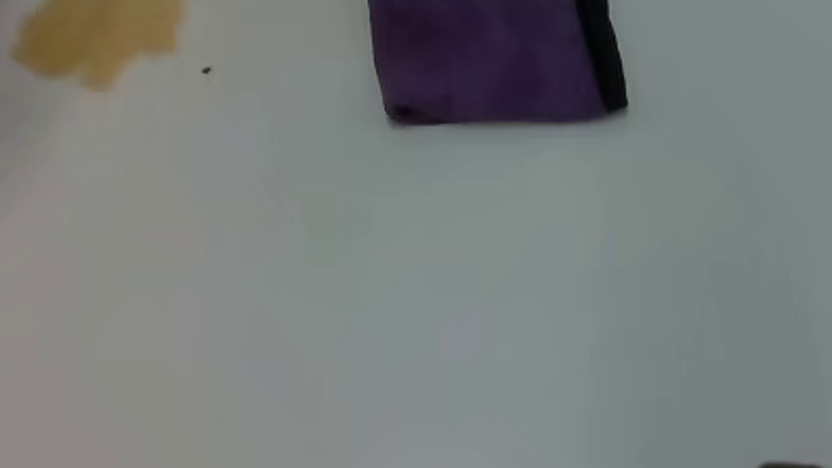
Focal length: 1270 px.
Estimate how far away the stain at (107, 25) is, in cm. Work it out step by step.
True size ~ 7.0 cm
Endpoints: (40, 6), (176, 45)
Size in pixels = sqrt((176 - 40)**2 + (45 - 6)**2) = 141 px
Distance from the camera = focal length * true size / size in pixels = 1270 * 7.0 / 141 = 63.0 cm
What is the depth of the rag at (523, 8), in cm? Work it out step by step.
True size ~ 11.1 cm
Endpoints: (371, 10), (608, 7)
Size in pixels = sqrt((608 - 371)**2 + (10 - 7)**2) = 237 px
Distance from the camera = focal length * true size / size in pixels = 1270 * 11.1 / 237 = 59.5 cm
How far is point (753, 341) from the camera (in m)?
0.523
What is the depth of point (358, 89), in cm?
58.9
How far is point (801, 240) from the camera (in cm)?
54.9
